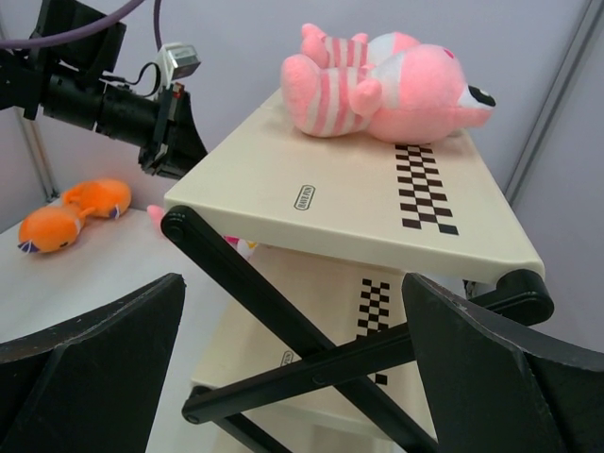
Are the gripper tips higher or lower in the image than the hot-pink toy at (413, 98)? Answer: lower
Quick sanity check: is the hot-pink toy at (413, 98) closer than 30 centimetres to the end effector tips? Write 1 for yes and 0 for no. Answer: 1
